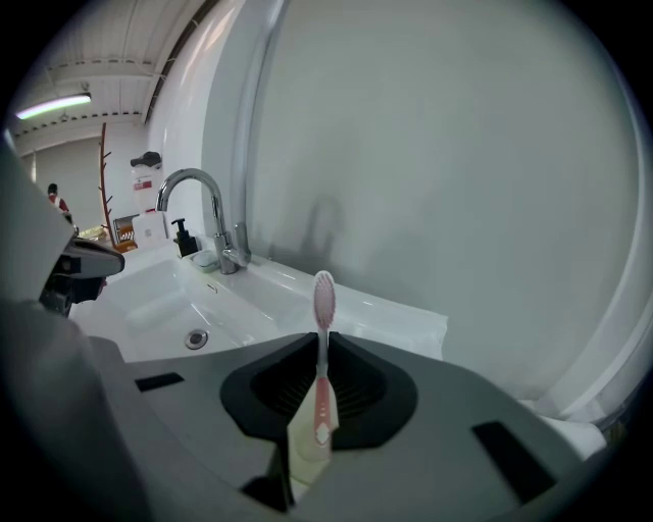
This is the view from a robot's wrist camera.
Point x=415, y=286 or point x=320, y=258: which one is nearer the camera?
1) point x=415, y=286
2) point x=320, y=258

1

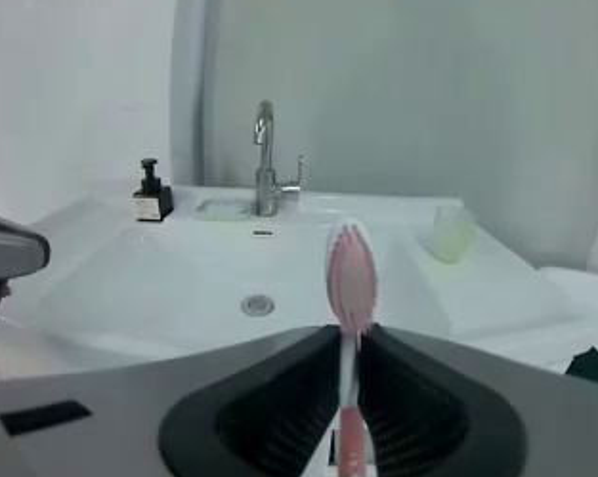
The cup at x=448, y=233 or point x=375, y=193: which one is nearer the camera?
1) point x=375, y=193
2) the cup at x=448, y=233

2

